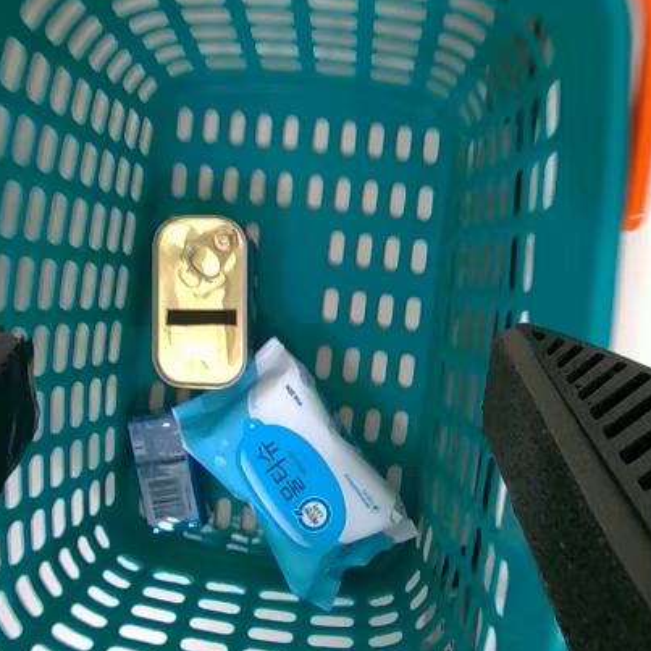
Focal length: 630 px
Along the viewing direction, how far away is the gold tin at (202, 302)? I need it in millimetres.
approximately 376 millimetres

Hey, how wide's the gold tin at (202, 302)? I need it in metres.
approximately 0.056 metres

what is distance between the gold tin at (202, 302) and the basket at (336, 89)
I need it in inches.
approximately 6.5 inches

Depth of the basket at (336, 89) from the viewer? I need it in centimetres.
approximately 41.2 centimetres

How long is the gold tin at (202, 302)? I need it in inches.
approximately 4.1 inches

